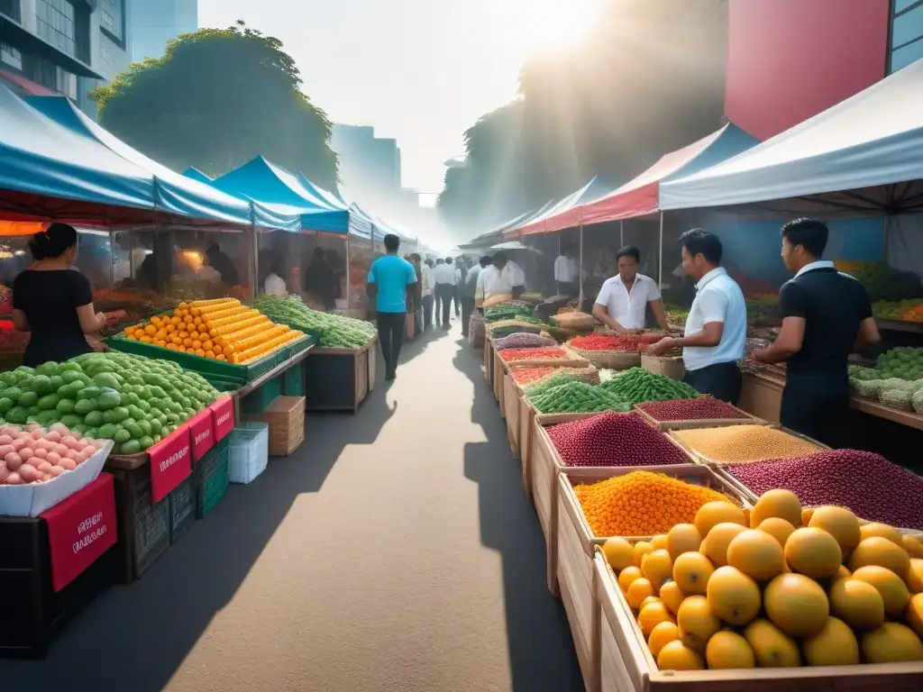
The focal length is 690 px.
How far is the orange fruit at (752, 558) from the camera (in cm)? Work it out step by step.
Edges: (726, 557), (784, 557)
Real size ≈ 16.0 cm
Size in pixels = 784 − 726 = 58 px
Depth = focal length × real size ÷ size in pixels = 690 × 16.0 ÷ 58 = 190.3 cm
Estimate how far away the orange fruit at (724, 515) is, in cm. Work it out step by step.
Edges: (693, 523), (743, 510)
Real size ≈ 17.0 cm
Size in pixels = √((743 − 693)² + (523 − 510)²) = 52 px
Depth = focal length × real size ÷ size in pixels = 690 × 17.0 ÷ 52 = 225.6 cm
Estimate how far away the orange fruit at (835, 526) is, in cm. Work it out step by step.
Edges: (816, 507), (858, 543)
Real size ≈ 16.3 cm
Size in pixels = √((858 − 816)² + (543 − 507)²) = 55 px
Depth = focal length × real size ÷ size in pixels = 690 × 16.3 ÷ 55 = 204.5 cm
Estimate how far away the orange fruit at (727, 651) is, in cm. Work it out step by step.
Edges: (705, 653), (753, 653)
Real size ≈ 12.4 cm
Size in pixels = 753 − 705 = 48 px
Depth = focal length × real size ÷ size in pixels = 690 × 12.4 ÷ 48 = 178.2 cm
